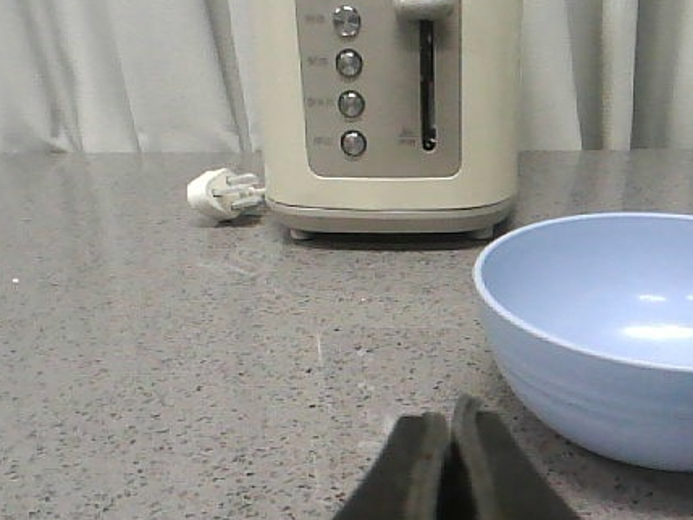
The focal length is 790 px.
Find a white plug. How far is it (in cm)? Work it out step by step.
Pixel: (223, 191)
Edges: (226, 168), (226, 222)
Size in pixels = 222 - 168 = 54 px
Actual size ≈ 3.4 cm
Depth = focal length · actual size / size in pixels = 790 · 3.4 / 54 = 49.7 cm
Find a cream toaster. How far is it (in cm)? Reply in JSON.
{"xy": [385, 76], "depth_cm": 40.8}
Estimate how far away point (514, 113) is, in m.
0.440
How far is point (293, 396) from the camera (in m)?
0.305
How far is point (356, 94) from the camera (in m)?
0.412
